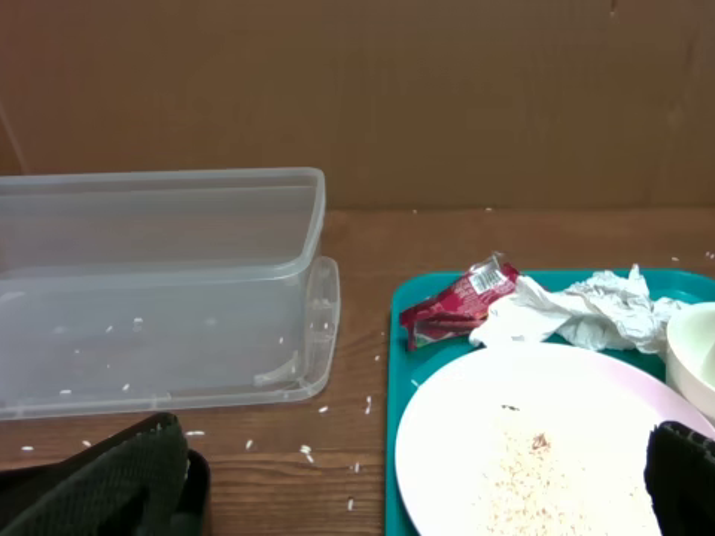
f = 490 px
Prompt: Camera view: the red wrapper left or right of the gripper?
Response: right

Prompt: how much to nudge the hand left or right for the plate at pixel (517, 396)
Response: 6.6 cm to the right

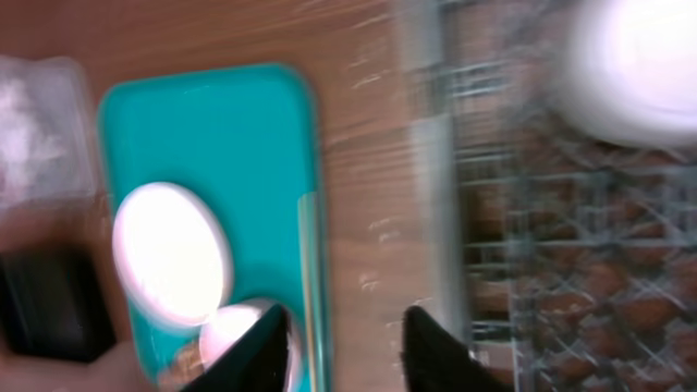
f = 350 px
Prompt: Camera view: the teal tray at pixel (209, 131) left or right of the gripper?
Response: left

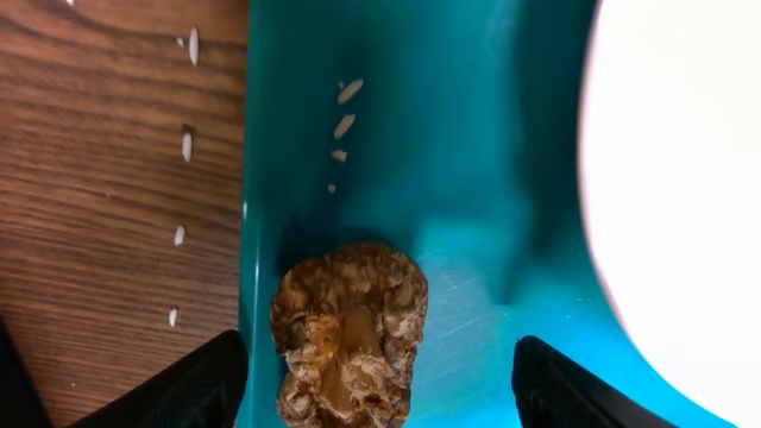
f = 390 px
Prompt: Camera view: the teal tray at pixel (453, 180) left or right of the gripper?
Response: right

